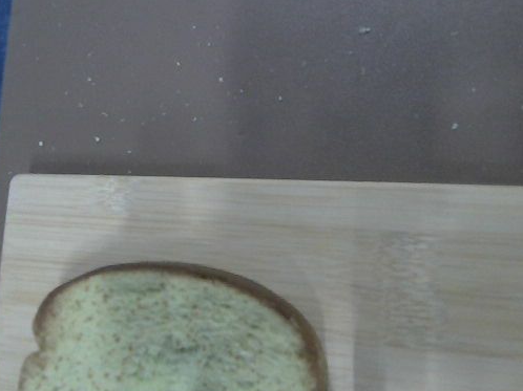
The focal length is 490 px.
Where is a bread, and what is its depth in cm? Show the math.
Position in the image: (167, 343)
Edges: (36, 339), (317, 339)
Size in the image = 317 - 36 = 281 px
Real size ≈ 10.0 cm
Depth = focal length * real size / size in the image = 490 * 10.0 / 281 = 17.4 cm
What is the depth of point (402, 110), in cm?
18.7
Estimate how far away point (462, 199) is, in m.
0.164
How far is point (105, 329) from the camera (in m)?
0.167
